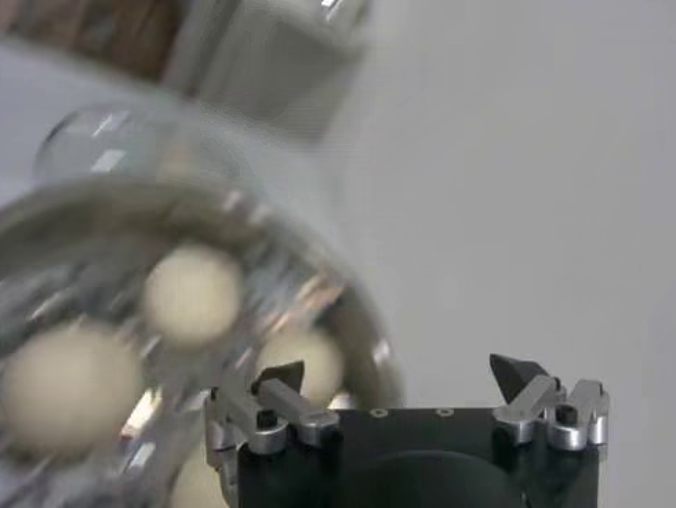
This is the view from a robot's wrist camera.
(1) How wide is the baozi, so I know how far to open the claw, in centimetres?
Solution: About 7.3 cm
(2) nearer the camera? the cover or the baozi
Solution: The baozi
